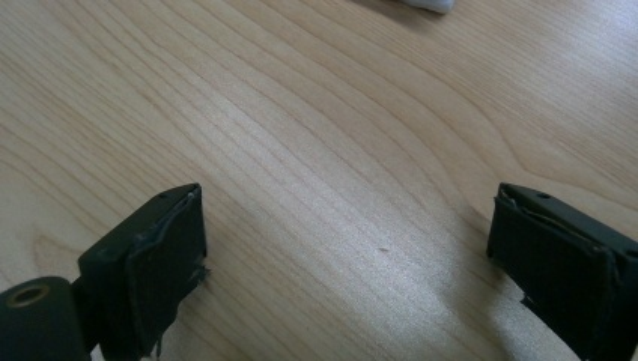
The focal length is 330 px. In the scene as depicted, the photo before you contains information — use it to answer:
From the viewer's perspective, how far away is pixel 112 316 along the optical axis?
57 millimetres

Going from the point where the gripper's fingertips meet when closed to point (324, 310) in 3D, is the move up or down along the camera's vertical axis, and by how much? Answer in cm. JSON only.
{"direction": "down", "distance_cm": 3.1}

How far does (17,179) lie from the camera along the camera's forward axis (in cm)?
11.1

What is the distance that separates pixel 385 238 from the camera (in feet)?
0.33

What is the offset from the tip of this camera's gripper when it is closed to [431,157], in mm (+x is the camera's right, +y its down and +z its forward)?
(30, -14, 0)

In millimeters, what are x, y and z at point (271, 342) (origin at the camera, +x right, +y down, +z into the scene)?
(-13, 45, 91)

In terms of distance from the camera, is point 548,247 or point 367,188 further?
point 367,188

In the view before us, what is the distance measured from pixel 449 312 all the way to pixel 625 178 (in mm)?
78

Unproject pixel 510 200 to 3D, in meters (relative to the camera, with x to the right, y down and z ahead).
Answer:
(0.046, 0.005, 0.078)

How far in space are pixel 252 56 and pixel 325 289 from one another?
0.09m

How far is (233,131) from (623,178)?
13.4cm

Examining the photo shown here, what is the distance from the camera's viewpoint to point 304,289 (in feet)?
0.32

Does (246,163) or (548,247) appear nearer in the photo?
(548,247)

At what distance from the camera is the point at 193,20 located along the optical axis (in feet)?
0.46

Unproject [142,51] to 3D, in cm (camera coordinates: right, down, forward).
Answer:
(-7.2, -5.2, 13.2)

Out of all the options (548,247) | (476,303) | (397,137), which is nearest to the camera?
(548,247)

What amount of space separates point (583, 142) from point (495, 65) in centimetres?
4.2

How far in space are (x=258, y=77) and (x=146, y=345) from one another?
0.317 ft

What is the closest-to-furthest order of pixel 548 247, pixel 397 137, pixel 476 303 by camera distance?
pixel 548 247
pixel 476 303
pixel 397 137

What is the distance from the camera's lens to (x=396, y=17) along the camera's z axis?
13.9 cm

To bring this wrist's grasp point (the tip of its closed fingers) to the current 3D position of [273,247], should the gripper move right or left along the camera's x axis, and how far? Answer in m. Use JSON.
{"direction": "left", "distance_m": 0.023}

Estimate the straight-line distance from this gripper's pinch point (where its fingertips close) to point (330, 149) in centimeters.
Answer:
1.8

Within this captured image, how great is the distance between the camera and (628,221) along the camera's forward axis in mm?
103

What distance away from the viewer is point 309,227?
0.10 metres

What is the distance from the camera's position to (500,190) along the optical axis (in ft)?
0.28

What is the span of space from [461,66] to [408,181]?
0.181 ft

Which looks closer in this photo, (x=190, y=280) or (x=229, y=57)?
(x=190, y=280)
